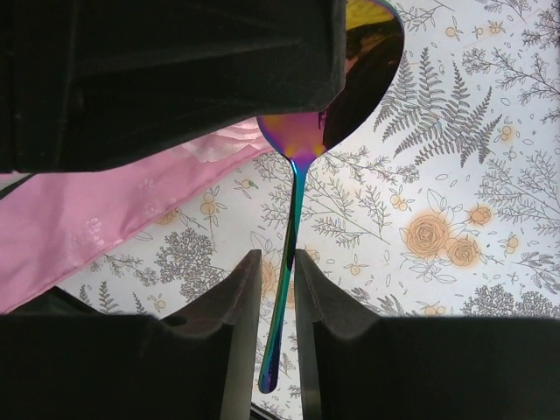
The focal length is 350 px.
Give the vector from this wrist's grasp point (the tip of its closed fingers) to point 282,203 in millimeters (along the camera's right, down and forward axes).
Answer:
(3, -29, 171)

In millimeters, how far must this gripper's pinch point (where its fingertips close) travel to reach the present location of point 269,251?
176

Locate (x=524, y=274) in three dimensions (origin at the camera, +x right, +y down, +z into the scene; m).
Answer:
(0.245, 0.061, 0.342)

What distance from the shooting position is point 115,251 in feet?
1.041

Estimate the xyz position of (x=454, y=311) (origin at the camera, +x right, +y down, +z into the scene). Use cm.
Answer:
(17.5, 9.7, 34.2)

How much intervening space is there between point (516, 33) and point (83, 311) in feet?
1.576

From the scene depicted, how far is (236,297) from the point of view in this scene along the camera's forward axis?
0.092 metres

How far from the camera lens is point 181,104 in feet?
0.235

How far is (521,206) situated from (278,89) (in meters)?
0.347

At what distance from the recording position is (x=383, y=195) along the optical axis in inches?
12.77

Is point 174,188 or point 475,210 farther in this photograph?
point 475,210

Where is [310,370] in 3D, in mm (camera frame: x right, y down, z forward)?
(7, 38, 82)

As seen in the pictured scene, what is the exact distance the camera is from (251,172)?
315 millimetres

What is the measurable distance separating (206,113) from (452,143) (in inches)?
12.11

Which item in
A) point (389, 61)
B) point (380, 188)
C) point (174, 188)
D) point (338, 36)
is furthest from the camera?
point (380, 188)

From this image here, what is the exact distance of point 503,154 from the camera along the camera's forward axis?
326 millimetres

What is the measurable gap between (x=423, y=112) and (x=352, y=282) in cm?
17.3

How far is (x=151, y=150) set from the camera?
0.066m

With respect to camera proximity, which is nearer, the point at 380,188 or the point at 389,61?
the point at 389,61

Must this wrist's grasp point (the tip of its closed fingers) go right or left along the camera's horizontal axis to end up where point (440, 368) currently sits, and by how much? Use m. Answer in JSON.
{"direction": "right", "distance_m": 0.016}

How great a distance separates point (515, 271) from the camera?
34.1 centimetres

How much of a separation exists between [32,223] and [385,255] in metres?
0.325

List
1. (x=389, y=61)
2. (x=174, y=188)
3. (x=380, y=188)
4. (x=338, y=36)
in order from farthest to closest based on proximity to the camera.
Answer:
(x=380, y=188), (x=174, y=188), (x=389, y=61), (x=338, y=36)

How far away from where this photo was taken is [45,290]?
309mm

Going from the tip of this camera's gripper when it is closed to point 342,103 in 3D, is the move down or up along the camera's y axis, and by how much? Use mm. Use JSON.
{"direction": "up", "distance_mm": 53}

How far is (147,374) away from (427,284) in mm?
345

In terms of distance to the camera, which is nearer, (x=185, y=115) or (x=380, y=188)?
(x=185, y=115)
